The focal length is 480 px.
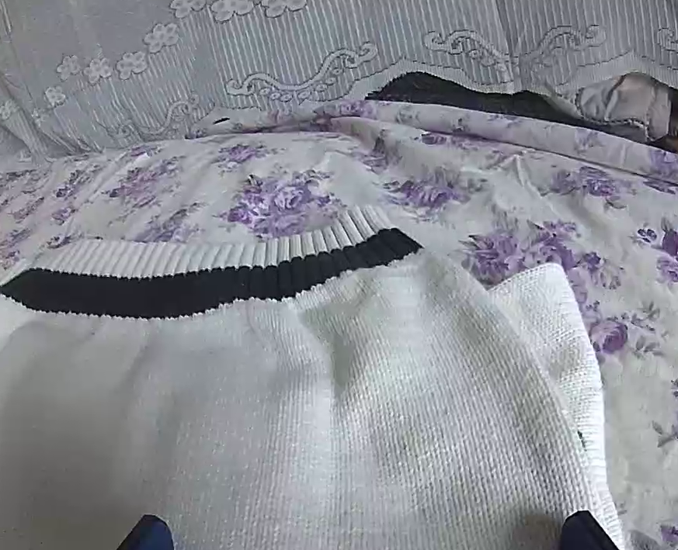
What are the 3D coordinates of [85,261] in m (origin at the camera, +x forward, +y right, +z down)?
(0.240, -0.140, -0.014)

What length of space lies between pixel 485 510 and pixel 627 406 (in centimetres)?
7.9

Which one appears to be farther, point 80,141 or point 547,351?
point 80,141

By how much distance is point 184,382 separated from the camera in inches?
6.71

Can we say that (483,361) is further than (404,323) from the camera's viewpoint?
No

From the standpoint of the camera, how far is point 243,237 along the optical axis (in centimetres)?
28.0

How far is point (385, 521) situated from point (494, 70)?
0.439 m

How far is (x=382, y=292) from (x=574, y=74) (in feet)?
1.136

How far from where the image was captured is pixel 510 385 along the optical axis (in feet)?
0.448

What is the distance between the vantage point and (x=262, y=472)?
129mm

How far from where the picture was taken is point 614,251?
0.211 m

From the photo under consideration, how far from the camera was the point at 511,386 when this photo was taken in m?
0.136

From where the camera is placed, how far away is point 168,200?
33.5cm

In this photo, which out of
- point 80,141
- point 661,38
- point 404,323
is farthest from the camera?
point 80,141

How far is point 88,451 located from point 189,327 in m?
0.075

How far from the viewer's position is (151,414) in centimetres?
15.7

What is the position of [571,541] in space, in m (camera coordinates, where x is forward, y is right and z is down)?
(0.087, 0.054, 0.059)

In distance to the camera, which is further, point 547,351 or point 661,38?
point 661,38

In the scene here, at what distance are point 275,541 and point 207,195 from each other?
0.260 metres

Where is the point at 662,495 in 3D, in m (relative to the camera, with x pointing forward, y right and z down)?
(0.113, 0.103, 0.064)

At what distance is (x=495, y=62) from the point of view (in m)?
0.424

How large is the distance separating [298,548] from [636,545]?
9.9 cm

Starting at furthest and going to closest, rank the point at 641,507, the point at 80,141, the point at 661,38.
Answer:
the point at 80,141 > the point at 661,38 > the point at 641,507
